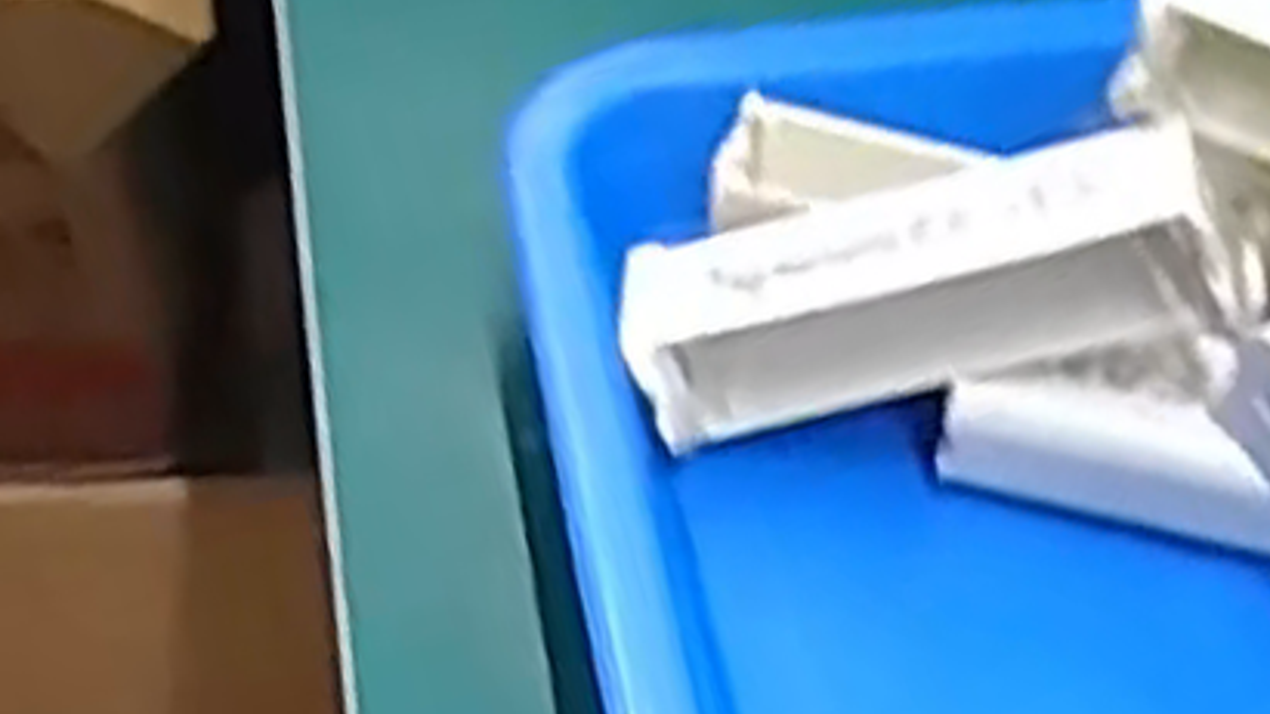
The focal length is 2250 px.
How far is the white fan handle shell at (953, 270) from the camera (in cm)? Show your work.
Edges: (622, 358), (1203, 215)
Physical span ≈ 10.4 cm
Apparent span = √((1203 − 622)² + (358 − 215)²) = 598 px
Distance from the camera = focal length × physical span / apparent span = 2250 × 10.4 / 598 = 39.1 cm
